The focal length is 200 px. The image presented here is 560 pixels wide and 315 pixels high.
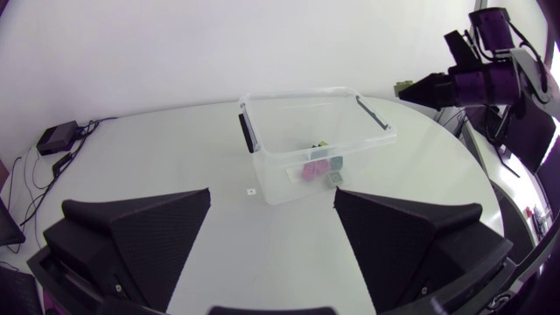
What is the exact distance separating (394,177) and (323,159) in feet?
1.050

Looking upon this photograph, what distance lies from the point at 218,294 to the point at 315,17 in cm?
76.6

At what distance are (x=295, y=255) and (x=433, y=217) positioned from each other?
1.121ft

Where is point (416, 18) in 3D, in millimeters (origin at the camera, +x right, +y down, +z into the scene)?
(650, -558, 583)

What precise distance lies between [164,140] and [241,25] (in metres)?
0.411

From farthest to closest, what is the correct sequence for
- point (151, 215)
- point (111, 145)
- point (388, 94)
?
point (388, 94)
point (111, 145)
point (151, 215)

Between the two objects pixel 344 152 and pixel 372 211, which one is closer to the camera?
pixel 372 211

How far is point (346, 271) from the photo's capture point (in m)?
0.300

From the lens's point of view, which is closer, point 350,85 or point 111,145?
point 111,145

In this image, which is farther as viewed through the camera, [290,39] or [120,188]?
[290,39]

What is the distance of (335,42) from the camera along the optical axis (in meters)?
0.625

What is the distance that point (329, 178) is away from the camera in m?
0.392

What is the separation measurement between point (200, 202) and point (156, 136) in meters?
0.542

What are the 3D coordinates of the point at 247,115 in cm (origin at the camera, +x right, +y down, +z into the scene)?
(-4.4, -4.9, 34.9)

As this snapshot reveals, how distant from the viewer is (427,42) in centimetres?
68.0

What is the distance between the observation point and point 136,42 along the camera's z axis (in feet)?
1.472

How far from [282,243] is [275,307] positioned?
0.420ft

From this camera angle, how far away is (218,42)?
1.763 ft

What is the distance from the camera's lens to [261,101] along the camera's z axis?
40.0 centimetres

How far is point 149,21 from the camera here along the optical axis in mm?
421

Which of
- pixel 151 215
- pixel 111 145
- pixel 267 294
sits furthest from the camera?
pixel 111 145

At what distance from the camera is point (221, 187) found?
0.427m

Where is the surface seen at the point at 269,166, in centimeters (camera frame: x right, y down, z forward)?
(-0.3, 3.3, 27.2)
